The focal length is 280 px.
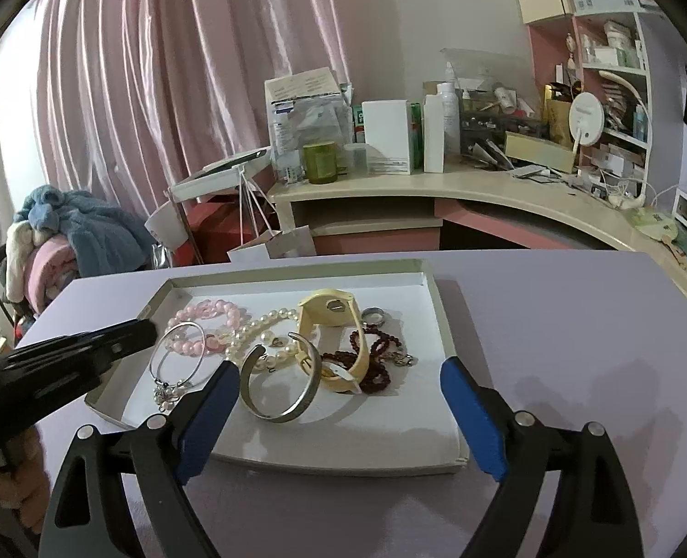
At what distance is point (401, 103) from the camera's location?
1.787 feet

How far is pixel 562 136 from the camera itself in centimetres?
61.3

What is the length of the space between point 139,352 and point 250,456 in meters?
0.172

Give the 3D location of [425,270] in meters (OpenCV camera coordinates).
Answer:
(0.076, -0.008, 0.257)

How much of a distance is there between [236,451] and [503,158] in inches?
32.80

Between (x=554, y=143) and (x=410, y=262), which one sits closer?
(x=410, y=262)

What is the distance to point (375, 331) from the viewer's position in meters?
0.224

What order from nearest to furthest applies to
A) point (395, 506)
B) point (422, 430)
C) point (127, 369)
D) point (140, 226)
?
point (395, 506) < point (422, 430) < point (127, 369) < point (140, 226)

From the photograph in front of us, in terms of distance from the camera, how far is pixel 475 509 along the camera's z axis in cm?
10.4

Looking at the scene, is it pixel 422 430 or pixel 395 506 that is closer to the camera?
pixel 395 506

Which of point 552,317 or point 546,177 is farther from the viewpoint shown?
point 546,177

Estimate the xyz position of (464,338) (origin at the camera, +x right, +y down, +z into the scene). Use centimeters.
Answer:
(9.7, 4.7, 21.0)

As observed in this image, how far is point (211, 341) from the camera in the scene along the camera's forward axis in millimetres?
231

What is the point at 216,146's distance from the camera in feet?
2.900

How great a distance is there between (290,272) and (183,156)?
0.904m

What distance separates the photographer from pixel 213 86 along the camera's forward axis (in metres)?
0.710

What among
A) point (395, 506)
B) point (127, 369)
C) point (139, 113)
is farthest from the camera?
point (139, 113)

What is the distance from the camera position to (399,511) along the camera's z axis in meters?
0.113

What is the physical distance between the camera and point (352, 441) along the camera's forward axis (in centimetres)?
15.4

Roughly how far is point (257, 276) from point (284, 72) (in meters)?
0.842

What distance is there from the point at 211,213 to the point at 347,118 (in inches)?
17.06

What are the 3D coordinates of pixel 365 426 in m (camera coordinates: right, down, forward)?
(0.014, 0.093, 0.162)

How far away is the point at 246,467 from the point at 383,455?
0.087 metres
